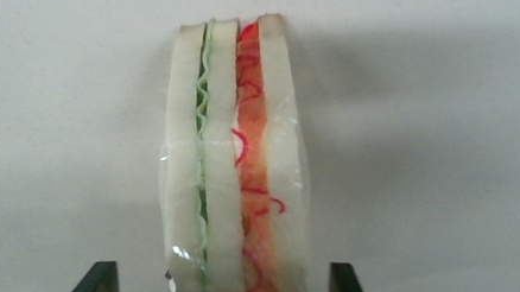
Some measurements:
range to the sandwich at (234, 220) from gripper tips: 2.8 centimeters.
